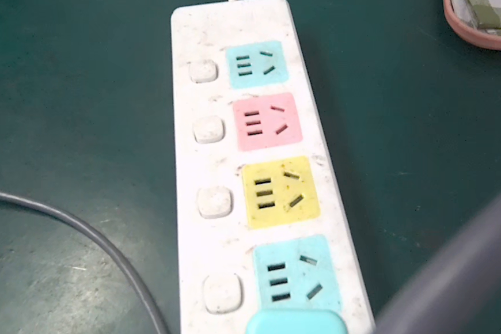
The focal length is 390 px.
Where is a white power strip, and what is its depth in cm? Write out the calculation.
Pixel: (256, 175)
Opposite edges: (177, 228), (347, 223)
Size in pixels = sqrt((347 - 177)**2 + (228 - 223)**2) = 170 px
Real size ~ 7.7 cm
Depth = focal length * real size / size in pixels = 390 * 7.7 / 170 = 17.7 cm
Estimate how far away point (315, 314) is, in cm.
9.1
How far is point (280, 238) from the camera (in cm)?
17.1
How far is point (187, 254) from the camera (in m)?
0.169
